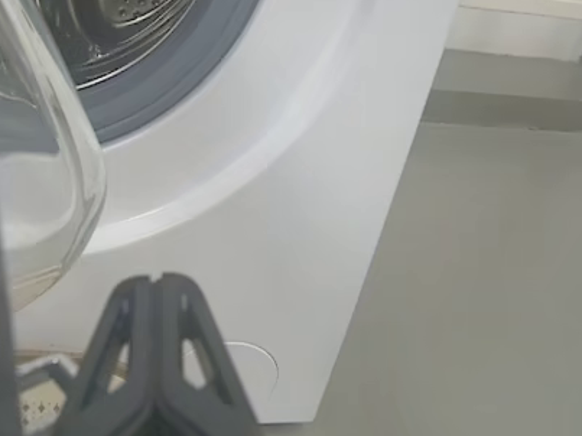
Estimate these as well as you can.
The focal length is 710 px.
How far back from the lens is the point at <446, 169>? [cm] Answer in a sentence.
The range from the camera to the point at <446, 169> is 129.7 cm.

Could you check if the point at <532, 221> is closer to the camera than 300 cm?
yes

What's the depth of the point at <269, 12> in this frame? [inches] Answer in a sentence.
Seen from the camera, the point at <269, 12> lies at a depth of 18.4 in.

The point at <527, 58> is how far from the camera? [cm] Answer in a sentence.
The distance from the camera to the point at <527, 58> is 174.8 cm.

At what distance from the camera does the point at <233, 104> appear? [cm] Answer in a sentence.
From the viewpoint of this photo, the point at <233, 104> is 50.0 cm away.

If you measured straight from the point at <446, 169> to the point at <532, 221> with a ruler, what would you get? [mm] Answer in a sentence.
The segment joining the point at <446, 169> and the point at <532, 221> has a length of 169 mm.

